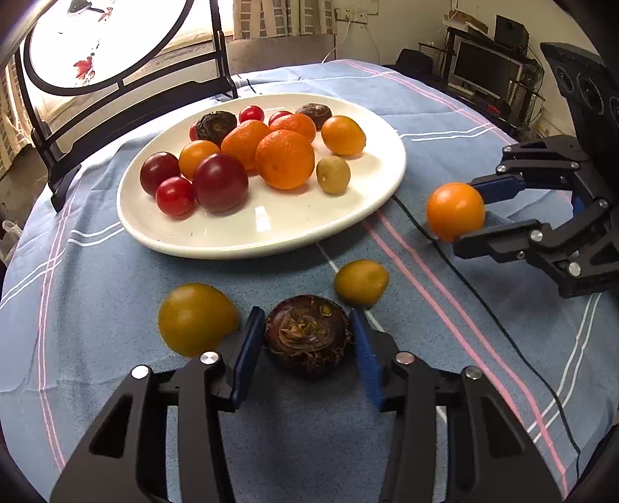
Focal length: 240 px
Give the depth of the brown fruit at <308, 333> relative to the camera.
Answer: The z-distance from the camera to the brown fruit at <308, 333> is 10.0 cm.
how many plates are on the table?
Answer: there's just one plate.
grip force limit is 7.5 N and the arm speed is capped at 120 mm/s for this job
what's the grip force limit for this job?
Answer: 7.5 N
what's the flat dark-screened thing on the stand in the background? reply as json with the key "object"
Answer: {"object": "monitor"}
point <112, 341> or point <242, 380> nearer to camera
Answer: Comparing how far point <112, 341> and point <242, 380> are from the camera, the nearer is point <242, 380>.
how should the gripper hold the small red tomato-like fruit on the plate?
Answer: gently, so it doesn't get squashed
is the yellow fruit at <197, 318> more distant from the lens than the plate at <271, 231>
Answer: no
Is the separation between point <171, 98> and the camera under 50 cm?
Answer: yes
